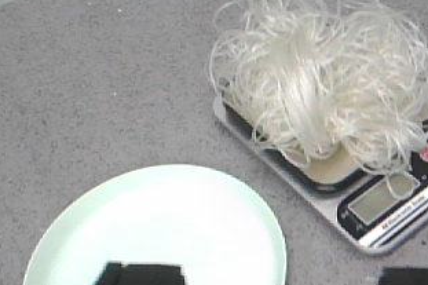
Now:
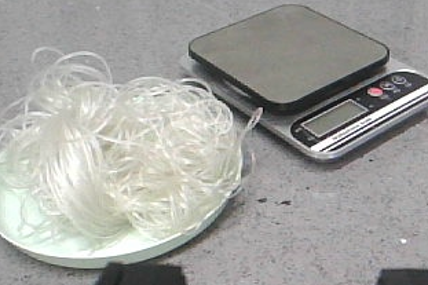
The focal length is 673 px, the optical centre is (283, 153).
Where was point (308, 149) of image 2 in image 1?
[356, 242]
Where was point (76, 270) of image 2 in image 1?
out of view
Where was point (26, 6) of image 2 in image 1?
[44, 7]
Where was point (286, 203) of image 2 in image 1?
out of view
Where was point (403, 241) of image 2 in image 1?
out of view
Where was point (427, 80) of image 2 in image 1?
out of view
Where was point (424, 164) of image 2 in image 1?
out of view
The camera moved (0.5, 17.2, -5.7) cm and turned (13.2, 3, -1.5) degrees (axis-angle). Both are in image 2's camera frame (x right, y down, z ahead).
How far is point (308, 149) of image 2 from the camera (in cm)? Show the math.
In image 1: (356, 242)
Lens distortion: small
Corrected for the turn = (356, 242) rotated by (-13.2, -3, 1.5) degrees = (319, 409)
Parallax in y = 409 − 149 = 260 px
Pixels from centre = 409 − 153 = 256 px
Depth = (focal length × move down − pixels from centre × move ahead) / parallax = (673 × 17.2 − 256 × (-5.7)) / 260 = (11575.6 − (-1459.2)) / 260 = 13034.8 / 260 = 50.1 cm
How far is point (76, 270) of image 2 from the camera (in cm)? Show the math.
In image 1: out of view, so can't triangulate
Estimated depth ≈ 43.7 cm
